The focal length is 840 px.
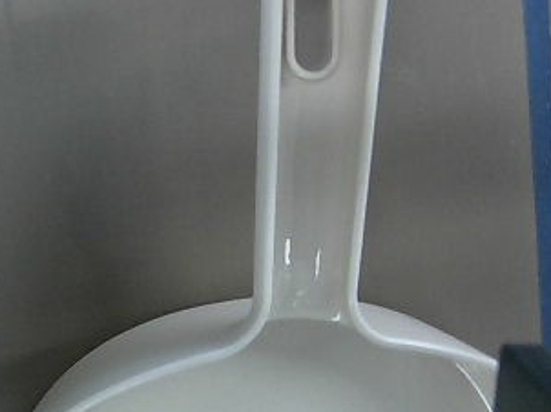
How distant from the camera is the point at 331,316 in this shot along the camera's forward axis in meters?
0.305

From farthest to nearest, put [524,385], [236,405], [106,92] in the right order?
[236,405], [106,92], [524,385]

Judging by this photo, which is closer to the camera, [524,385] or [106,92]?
[524,385]

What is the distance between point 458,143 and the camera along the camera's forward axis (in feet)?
1.025

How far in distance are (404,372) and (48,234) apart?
135 mm

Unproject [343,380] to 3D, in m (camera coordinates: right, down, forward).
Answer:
(0.024, 0.062, 0.309)

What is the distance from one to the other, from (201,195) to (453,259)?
0.096m

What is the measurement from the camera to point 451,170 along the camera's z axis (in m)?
0.314

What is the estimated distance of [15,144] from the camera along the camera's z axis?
0.281 m

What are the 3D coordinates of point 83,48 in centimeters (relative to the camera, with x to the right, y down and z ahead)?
(-6.5, -5.4, 27.9)

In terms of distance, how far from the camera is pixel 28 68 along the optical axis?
0.277 metres

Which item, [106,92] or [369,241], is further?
[369,241]

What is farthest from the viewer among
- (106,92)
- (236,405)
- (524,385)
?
(236,405)

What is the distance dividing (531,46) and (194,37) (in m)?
0.121

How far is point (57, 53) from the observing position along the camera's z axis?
27.8 cm

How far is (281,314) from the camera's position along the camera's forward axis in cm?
30.1

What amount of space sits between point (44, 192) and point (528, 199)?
175 millimetres

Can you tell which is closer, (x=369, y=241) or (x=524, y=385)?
(x=524, y=385)

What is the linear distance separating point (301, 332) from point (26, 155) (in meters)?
0.115

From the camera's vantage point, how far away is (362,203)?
0.309m

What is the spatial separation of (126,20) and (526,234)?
165 millimetres

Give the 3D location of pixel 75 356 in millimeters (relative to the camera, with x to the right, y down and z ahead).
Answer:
(-71, 54, 298)

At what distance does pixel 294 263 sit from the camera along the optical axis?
0.998ft
